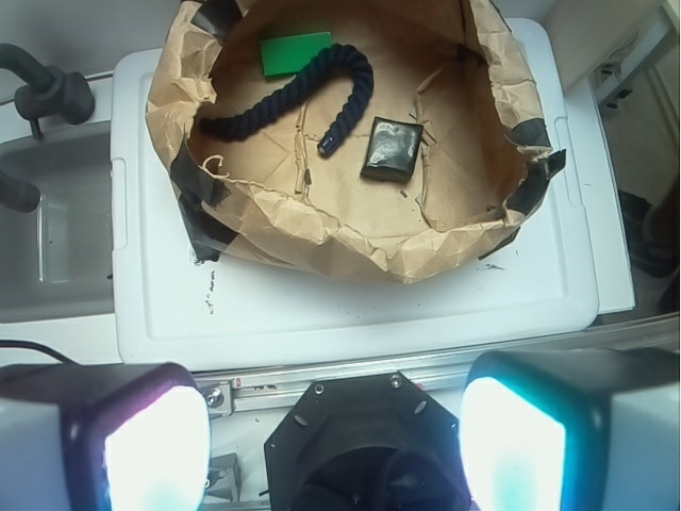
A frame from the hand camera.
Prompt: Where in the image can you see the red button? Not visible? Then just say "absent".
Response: absent

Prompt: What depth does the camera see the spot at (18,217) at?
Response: Approximately 12.5in.

